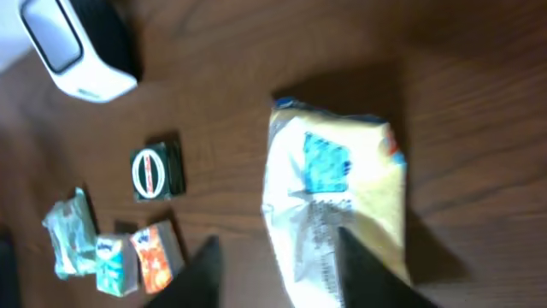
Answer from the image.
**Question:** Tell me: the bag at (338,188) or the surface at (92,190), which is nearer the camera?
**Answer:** the bag at (338,188)

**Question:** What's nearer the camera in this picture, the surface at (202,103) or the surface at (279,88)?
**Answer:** the surface at (279,88)

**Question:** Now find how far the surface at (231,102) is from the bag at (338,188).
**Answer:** 6.4 inches

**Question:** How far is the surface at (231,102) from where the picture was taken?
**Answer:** 11.7 inches

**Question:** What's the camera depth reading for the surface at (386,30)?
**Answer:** 8.9 inches

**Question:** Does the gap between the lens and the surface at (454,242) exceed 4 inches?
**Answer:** yes

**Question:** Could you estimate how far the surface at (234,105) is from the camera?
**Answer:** 11.6 inches

